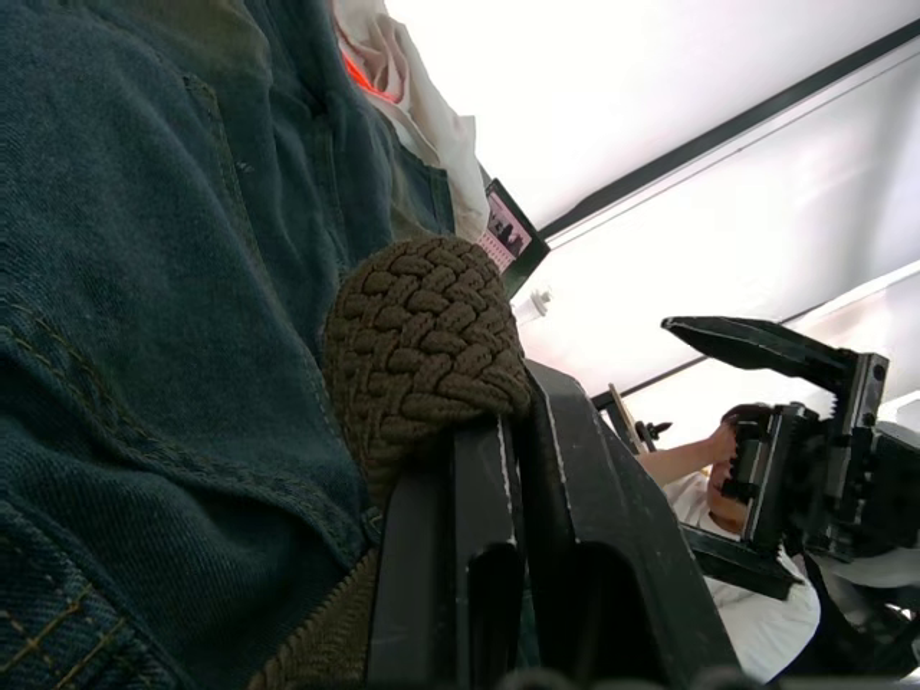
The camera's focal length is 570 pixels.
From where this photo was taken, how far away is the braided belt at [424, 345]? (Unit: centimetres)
7.6 cm
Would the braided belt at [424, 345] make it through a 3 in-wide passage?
yes
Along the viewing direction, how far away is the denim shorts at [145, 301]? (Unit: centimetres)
14.5 cm
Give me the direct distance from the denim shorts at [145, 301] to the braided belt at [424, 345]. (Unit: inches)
4.0 in
